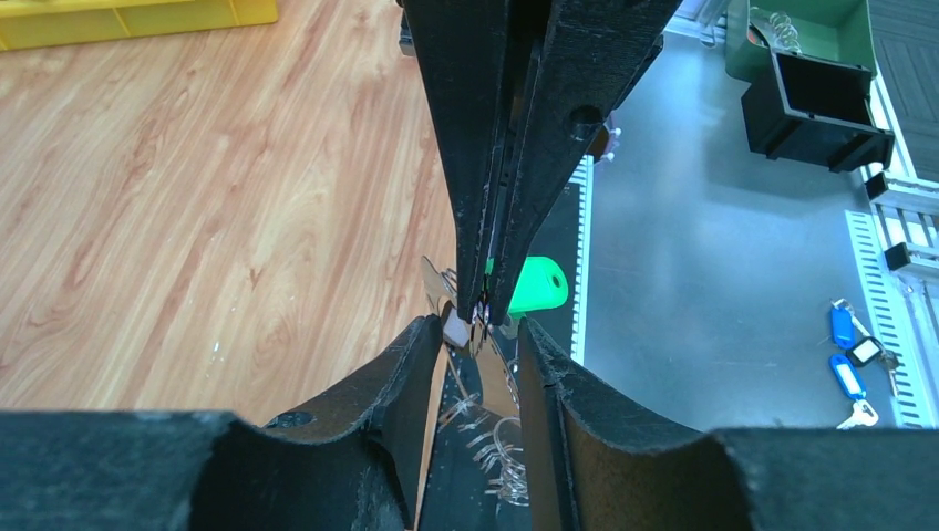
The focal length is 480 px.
### I need the 3D location of the green tag in the camera's coordinate frame (x right, y down, z forward). What is it in m?
(0.024, 0.009, 0.187)

